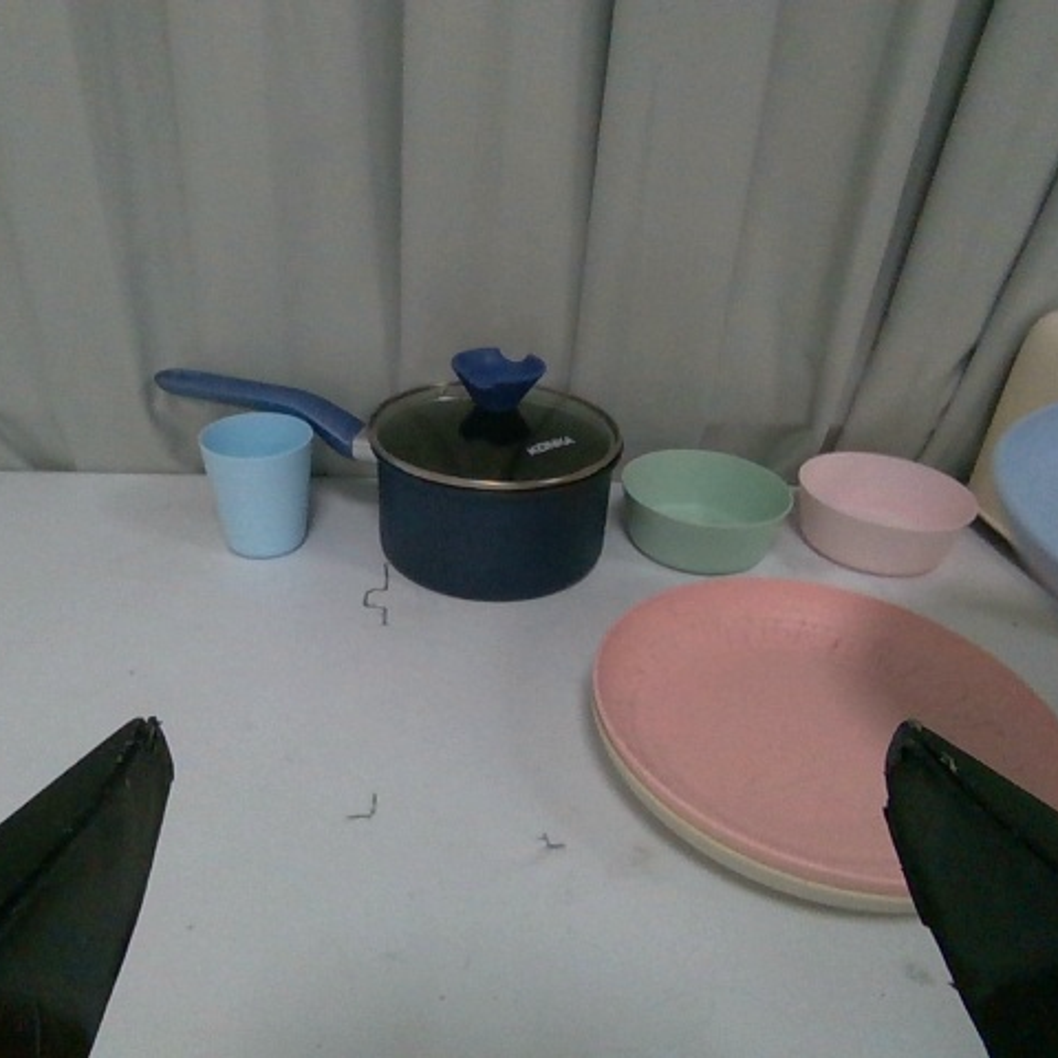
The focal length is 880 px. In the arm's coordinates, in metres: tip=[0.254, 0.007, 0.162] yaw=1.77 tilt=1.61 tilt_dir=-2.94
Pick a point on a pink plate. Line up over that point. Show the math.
Pink plate: at (754, 695)
Where the gripper would land: below the image
Gap right in the image ~ 0.180 m
Gap up in the image ~ 0.310 m
Image right, in the arm's axes = (cos(yaw), sin(yaw)) = (cos(1.77), sin(1.77)) = (-0.198, 0.980)
Image up, in the arm's axes = (-sin(yaw), cos(yaw)) = (-0.980, -0.198)
Move = gap right * image right + gap up * image up = 0.180 * (-0.198, 0.980) + 0.310 * (-0.980, -0.198) = (-0.339, 0.115) m
Target = tip + move = (0.254, 0.007) + (-0.339, 0.115) = (-0.085, 0.122) m
Length of the move = sqrt((-0.339)**2 + 0.115**2) = 0.358 m
Already lined up (within 0.02 m)? 0.358 >= 0.02, so no
